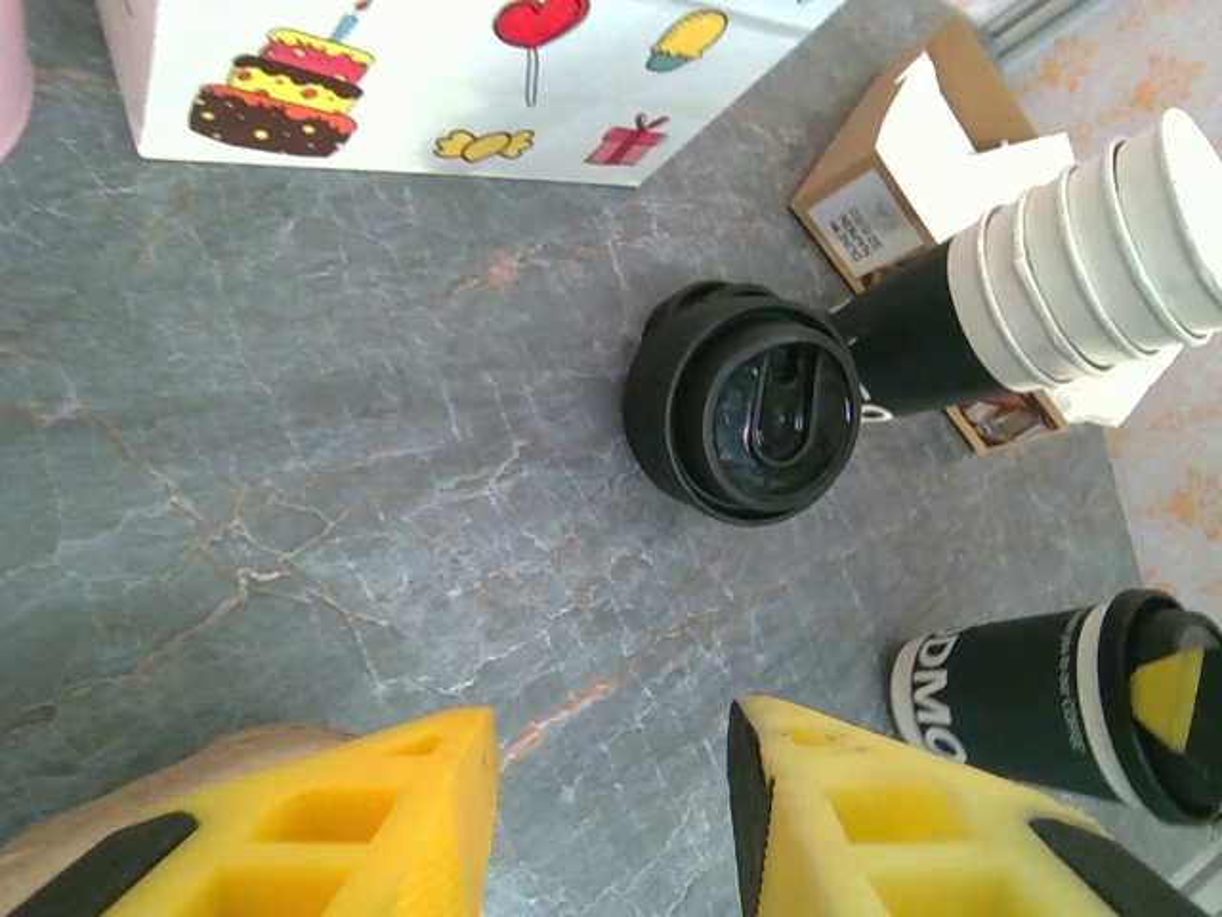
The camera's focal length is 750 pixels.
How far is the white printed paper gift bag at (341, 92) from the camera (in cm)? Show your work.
True size ~ 21.9 cm
Endpoints: (123, 92), (741, 92)
Size in pixels = 741 - 123 = 618 px
Distance = focal length * true size / size in pixels = 750 * 21.9 / 618 = 26.6 cm
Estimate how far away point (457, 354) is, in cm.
28.1
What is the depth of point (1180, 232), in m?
0.255
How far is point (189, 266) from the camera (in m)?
0.233
